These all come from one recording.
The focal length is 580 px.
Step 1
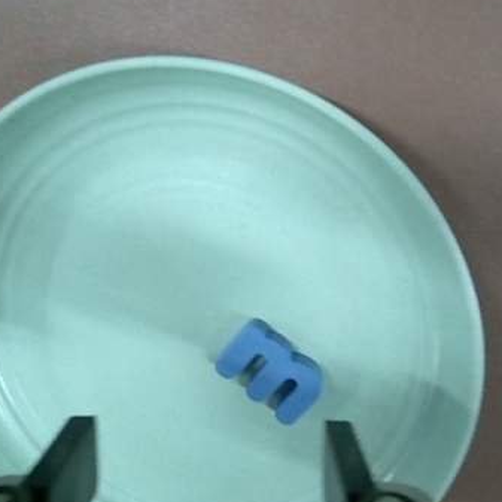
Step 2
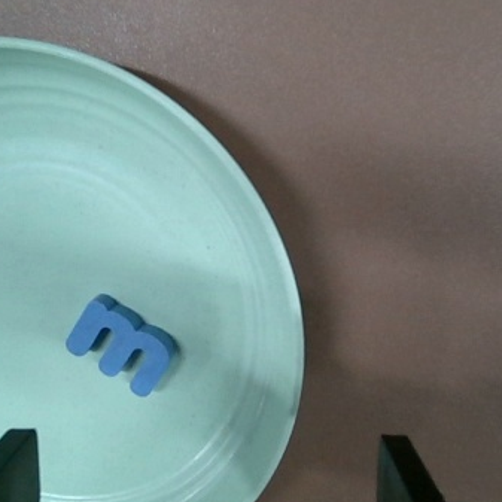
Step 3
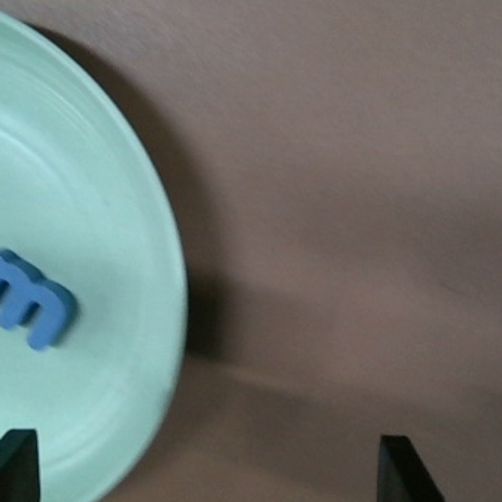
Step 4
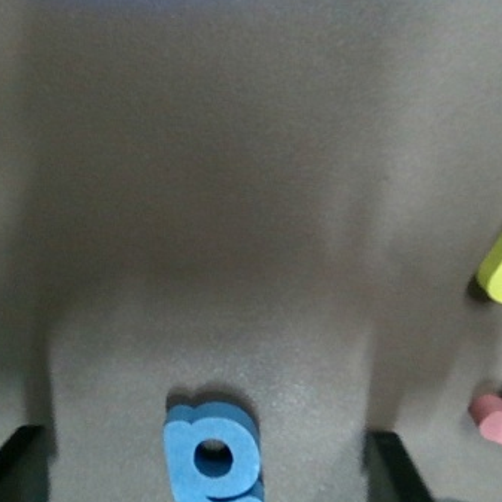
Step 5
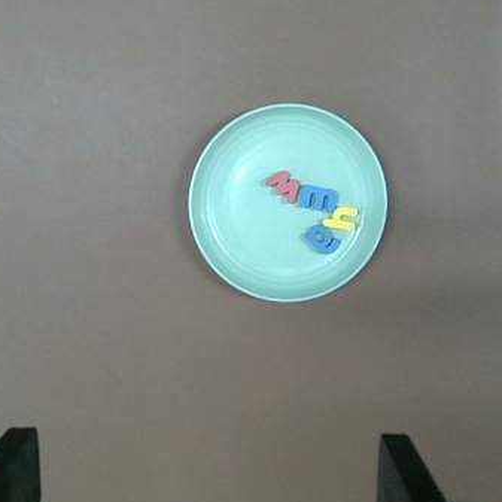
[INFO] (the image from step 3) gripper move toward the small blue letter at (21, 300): Left by 7.1 cm, up by 3.8 cm, forward by 4.8 cm.
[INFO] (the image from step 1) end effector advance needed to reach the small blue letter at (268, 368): 4.2 cm.
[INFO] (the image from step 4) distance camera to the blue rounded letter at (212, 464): 14.8 cm.
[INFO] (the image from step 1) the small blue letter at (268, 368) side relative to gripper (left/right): Right.
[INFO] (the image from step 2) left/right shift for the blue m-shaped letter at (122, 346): Left by 3.4 cm.
